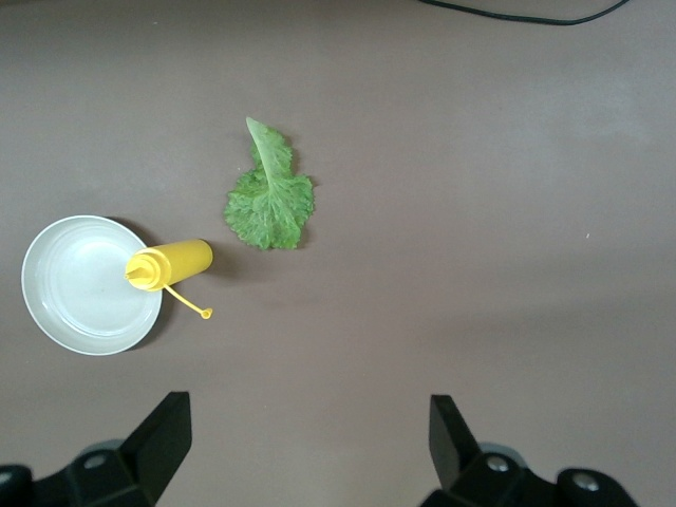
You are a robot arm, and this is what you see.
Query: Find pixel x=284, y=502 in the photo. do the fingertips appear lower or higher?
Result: higher
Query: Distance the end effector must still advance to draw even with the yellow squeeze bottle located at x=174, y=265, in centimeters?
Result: 29.2 cm
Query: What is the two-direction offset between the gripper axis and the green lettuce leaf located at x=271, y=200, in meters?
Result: left 0.076 m, then up 0.088 m
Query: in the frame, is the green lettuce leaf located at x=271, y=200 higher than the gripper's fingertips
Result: yes
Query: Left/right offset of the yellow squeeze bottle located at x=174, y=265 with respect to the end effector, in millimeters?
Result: left 170 mm
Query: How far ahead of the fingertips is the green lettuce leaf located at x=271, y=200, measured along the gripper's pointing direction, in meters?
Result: 0.392 m
